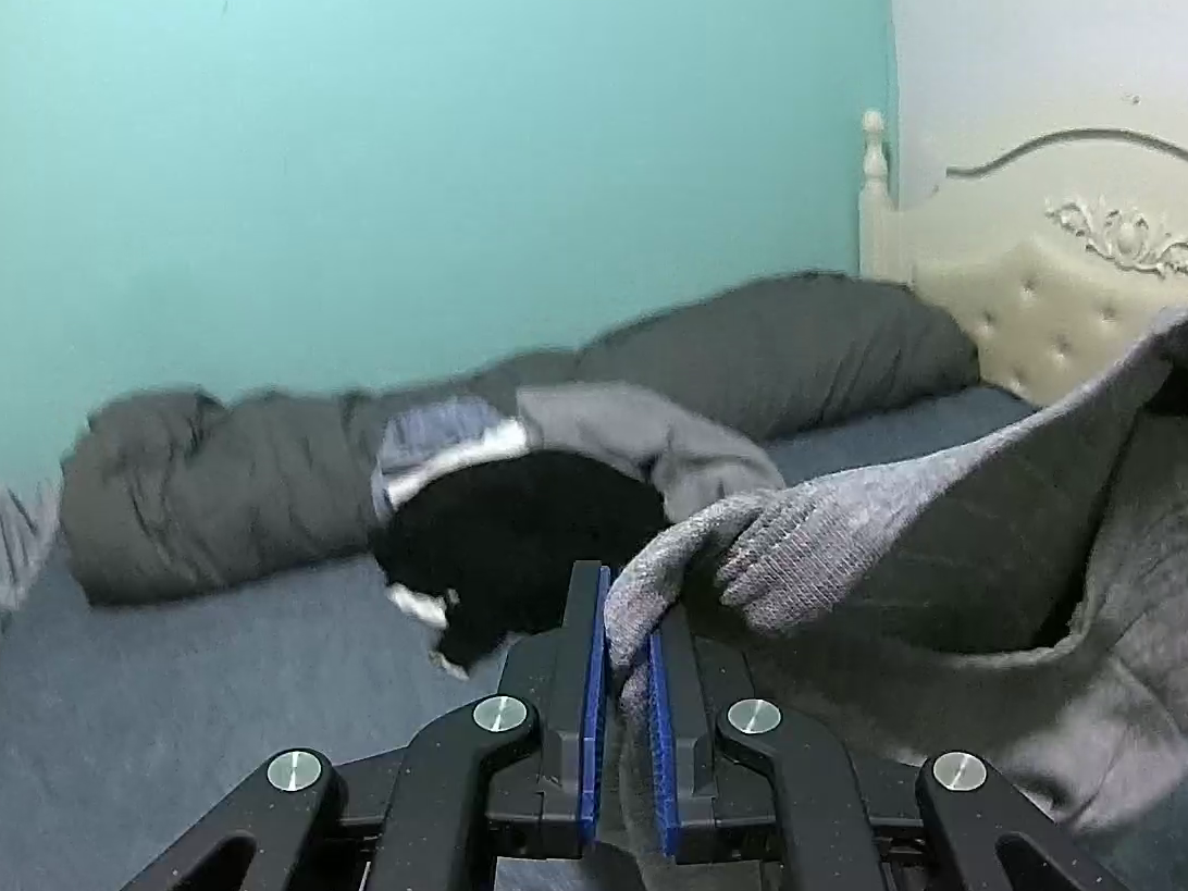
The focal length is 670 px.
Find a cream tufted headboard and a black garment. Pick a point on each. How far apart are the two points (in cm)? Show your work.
Cream tufted headboard: at (1063, 238), depth ≈ 102.3 cm
Black garment: at (489, 537), depth ≈ 83.0 cm
Offset in the image plane ≈ 109.0 cm
Depth offset = 102.3 - 83.0 = 19.3 cm
Straight-line distance = sqrt(offset in the image plane^2 + depth offset^2) = sqrt(109.0^2 + 19.3^2) = 110.7 cm
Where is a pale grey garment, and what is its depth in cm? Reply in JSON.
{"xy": [633, 430], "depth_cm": 98.6}
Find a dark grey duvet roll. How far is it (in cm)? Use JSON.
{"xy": [186, 494], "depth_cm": 85.3}
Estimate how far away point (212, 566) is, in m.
0.841
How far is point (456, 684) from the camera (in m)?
0.727
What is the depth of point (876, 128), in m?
1.442
